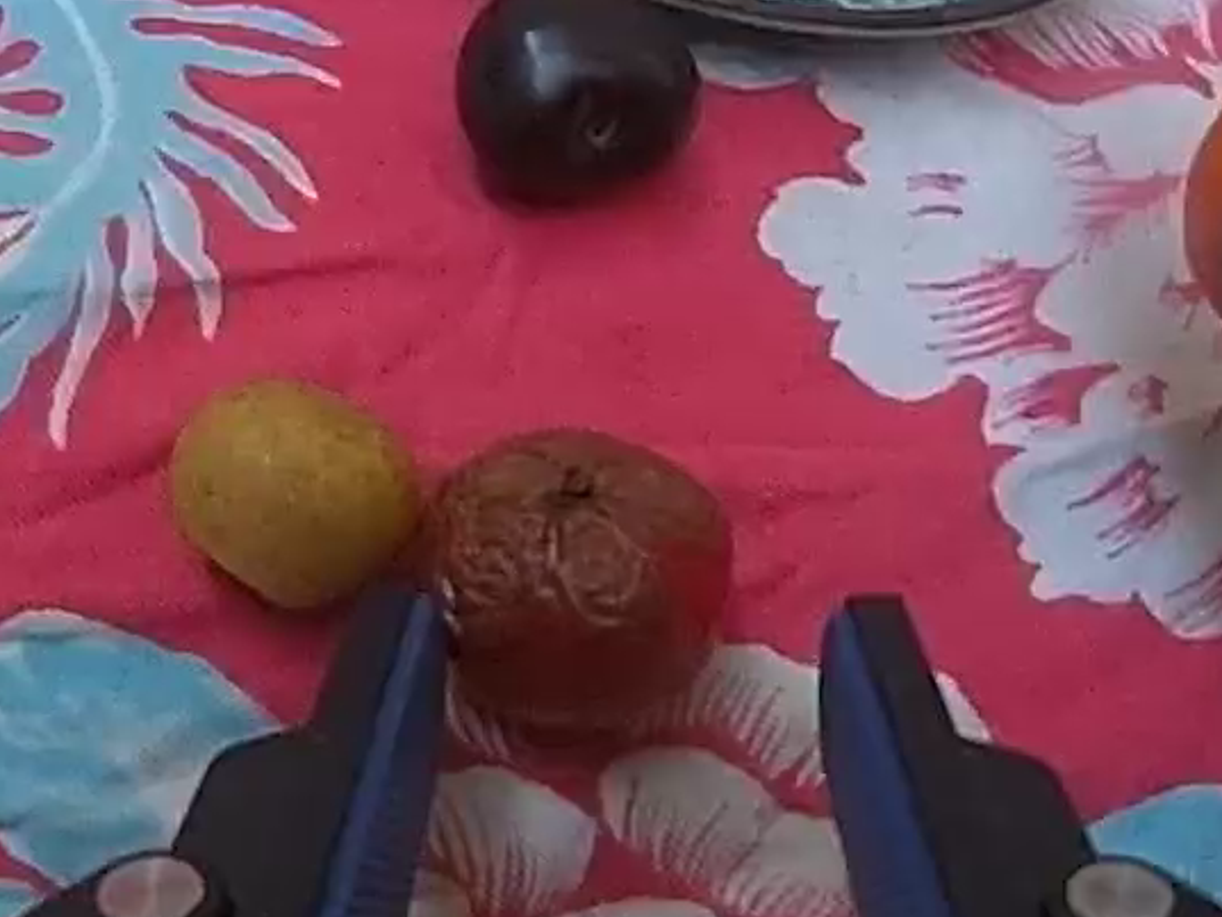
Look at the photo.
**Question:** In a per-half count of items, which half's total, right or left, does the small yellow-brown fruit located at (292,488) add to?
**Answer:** left

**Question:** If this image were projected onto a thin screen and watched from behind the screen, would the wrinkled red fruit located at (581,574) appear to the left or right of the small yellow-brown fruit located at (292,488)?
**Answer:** left

